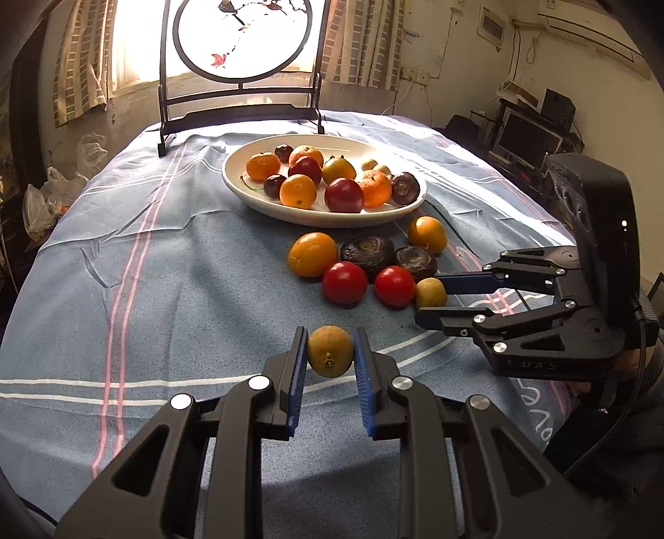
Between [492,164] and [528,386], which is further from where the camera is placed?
[492,164]

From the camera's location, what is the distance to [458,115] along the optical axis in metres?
1.142

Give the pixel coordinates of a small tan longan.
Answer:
[330, 350]

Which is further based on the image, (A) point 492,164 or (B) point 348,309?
(A) point 492,164

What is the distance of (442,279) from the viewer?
191 mm

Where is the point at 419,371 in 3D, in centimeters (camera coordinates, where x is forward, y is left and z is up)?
(15.3, -6.0, -6.6)

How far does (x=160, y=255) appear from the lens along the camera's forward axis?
0.657ft

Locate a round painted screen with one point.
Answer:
[243, 39]

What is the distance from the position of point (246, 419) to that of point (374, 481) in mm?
78

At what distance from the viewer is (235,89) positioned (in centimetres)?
41.7

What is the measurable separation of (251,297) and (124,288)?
120 mm

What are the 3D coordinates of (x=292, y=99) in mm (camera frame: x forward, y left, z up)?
(1038, 182, 848)

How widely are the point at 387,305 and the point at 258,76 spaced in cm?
53.9

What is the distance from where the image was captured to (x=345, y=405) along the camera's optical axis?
133mm

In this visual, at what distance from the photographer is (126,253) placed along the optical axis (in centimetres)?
19.4

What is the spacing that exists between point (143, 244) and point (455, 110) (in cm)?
175.7

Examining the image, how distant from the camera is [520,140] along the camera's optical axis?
1124 millimetres

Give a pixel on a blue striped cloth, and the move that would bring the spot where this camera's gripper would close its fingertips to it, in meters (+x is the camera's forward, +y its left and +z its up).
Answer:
(145, 265), offset (0.058, 0.167, 0.041)

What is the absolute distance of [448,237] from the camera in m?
0.276

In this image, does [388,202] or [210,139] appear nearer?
[388,202]
